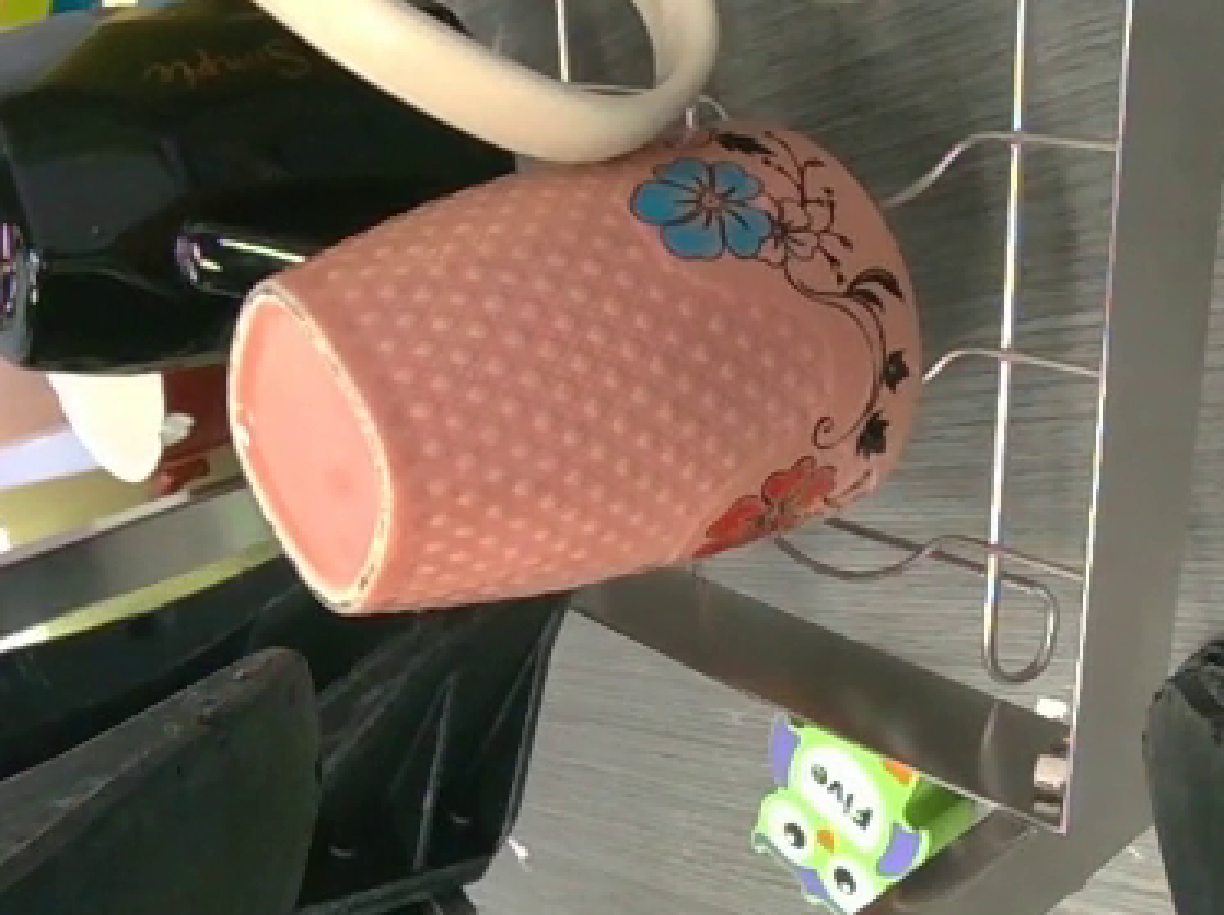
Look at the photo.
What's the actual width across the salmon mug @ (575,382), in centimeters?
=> Around 6.9 cm.
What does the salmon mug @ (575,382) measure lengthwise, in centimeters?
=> Around 12.2 cm.
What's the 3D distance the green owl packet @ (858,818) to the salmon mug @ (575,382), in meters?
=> Around 0.182 m.
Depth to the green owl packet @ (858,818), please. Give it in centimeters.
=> Around 36.7 cm.
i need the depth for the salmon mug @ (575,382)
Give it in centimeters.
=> Around 22.4 cm.
